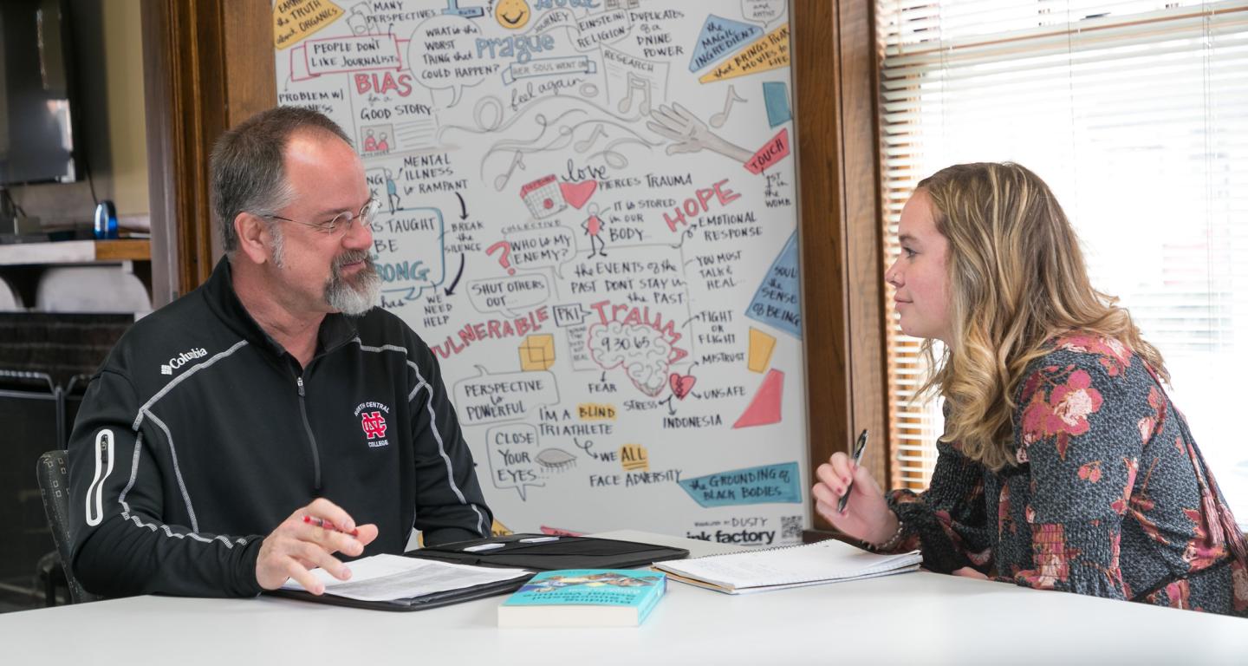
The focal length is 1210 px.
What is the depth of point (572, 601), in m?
1.479
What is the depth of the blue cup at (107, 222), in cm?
411.7
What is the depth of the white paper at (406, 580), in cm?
170.7
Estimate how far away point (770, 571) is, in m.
1.736
